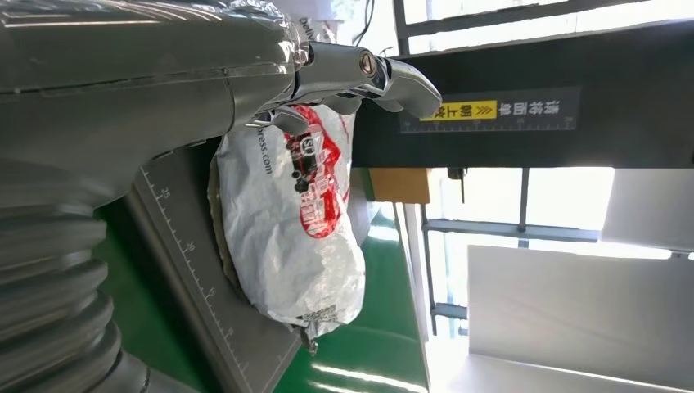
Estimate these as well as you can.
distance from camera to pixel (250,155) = 255 millimetres
